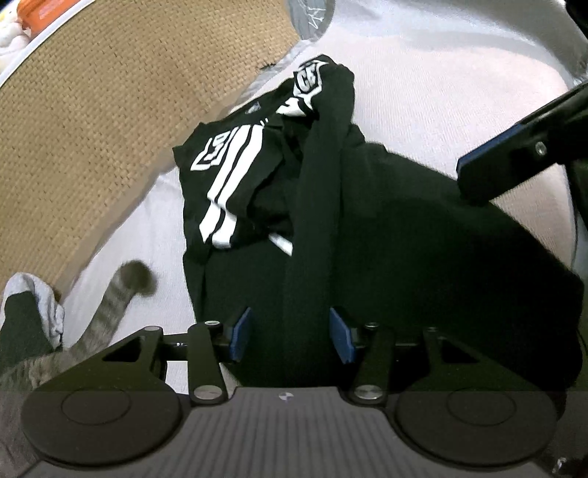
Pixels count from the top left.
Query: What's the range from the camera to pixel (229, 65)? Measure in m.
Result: Pixel (229, 65) sits about 0.491 meters away.
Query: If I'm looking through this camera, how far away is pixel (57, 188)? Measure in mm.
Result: Looks like 375 millimeters.
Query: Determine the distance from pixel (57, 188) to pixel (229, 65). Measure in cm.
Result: That's roughly 42.8 centimeters.
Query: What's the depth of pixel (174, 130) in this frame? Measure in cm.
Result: It's about 48.1 centimeters away.
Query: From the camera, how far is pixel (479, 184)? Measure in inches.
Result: Pixel (479, 184) sits about 5.0 inches away.
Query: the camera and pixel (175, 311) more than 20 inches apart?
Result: no
